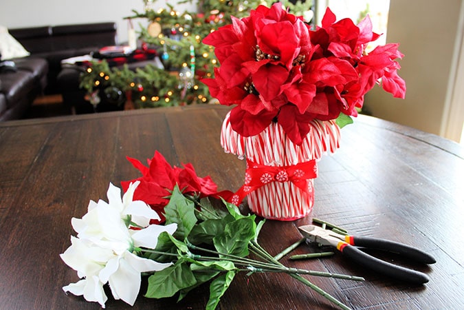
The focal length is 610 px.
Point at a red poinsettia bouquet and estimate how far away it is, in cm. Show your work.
Location: (297, 70)
Edge pixels: (203, 80), (399, 66)
Apparent size = √((399 - 203)² + (80 - 66)²) = 196 px
Actual size ≈ 25.7 cm
Distance from the camera = focal length × actual size / apparent size = 610 × 25.7 / 196 = 80.0 cm
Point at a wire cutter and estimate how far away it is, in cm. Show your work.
Location: (368, 260)
Edge pixels: (298, 228), (427, 276)
Apparent size = √((427 - 298)² + (276 - 228)²) = 138 px
Actual size ≈ 17.9 cm
Distance from the camera = focal length × actual size / apparent size = 610 × 17.9 / 138 = 79.1 cm
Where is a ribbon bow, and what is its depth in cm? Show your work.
Location: (275, 176)
Edge pixels: (231, 197), (317, 168)
Apparent size = √((317 - 231)² + (197 - 168)²) = 91 px
Actual size ≈ 12.9 cm
Distance from the camera = focal length × actual size / apparent size = 610 × 12.9 / 91 = 86.5 cm
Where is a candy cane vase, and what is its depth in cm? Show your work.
Location: (280, 167)
Edge pixels: (232, 198), (339, 137)
Apparent size = √((339 - 232)² + (198 - 137)²) = 123 px
Actual size ≈ 17.5 cm
Distance from the camera = focal length × actual size / apparent size = 610 × 17.5 / 123 = 86.8 cm
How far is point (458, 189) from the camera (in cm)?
97.1
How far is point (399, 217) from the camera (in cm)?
90.2
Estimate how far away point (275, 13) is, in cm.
81.0
